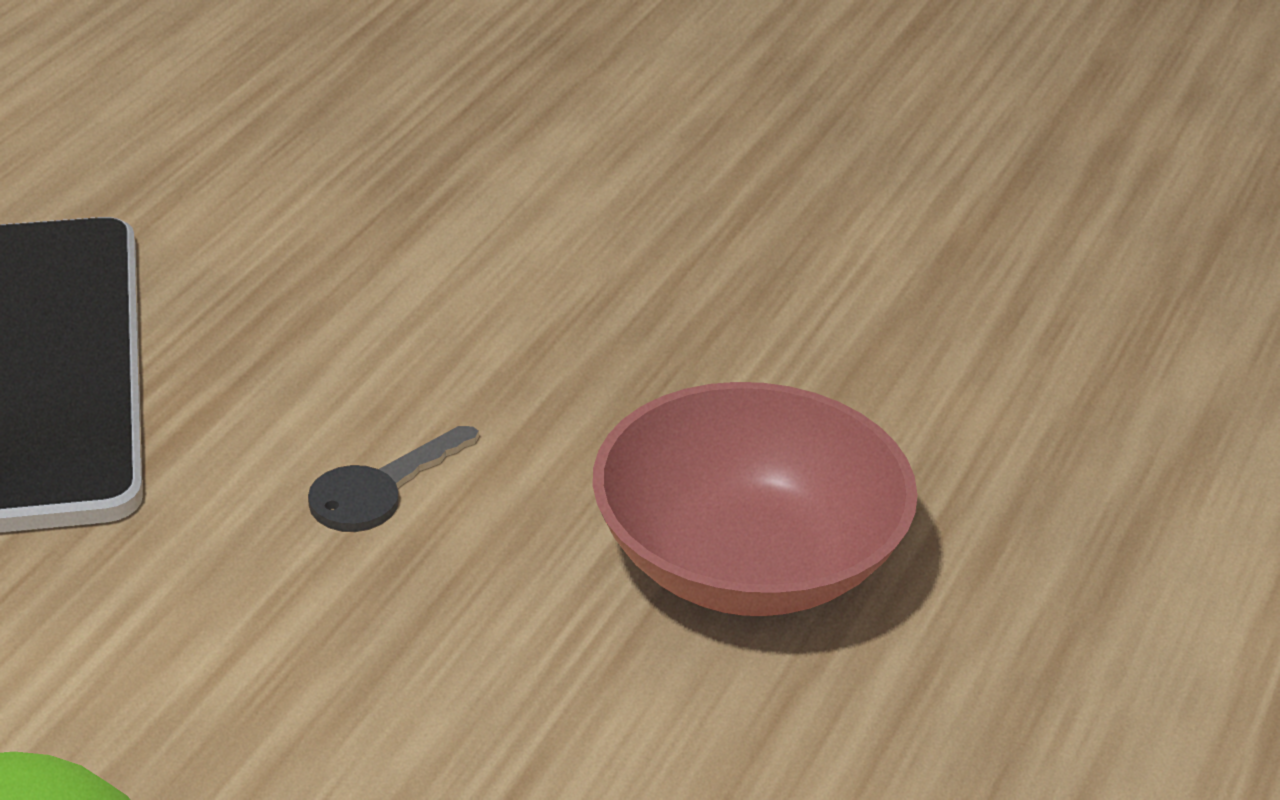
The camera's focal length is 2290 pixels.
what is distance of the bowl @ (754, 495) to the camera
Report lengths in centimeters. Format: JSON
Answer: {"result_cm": 64.8}
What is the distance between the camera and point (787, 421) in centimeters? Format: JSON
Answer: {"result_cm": 64.9}
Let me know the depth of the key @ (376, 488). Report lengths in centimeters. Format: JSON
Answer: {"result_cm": 64.6}
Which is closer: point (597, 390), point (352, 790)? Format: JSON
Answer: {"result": "point (352, 790)"}
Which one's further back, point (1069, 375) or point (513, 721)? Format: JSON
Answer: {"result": "point (1069, 375)"}
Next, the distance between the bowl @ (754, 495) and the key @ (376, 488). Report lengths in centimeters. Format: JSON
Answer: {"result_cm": 10.7}
